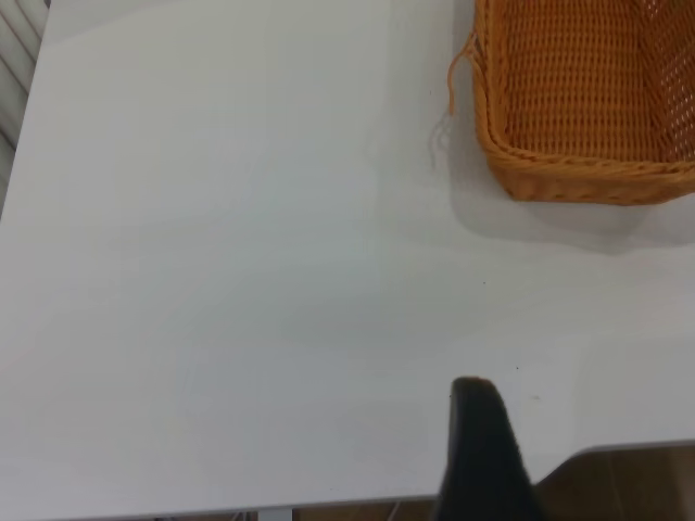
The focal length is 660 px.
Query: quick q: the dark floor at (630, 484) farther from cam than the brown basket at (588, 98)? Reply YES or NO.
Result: YES
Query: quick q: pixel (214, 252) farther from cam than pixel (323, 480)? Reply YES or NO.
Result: YES
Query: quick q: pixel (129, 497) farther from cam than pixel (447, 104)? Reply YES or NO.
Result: NO
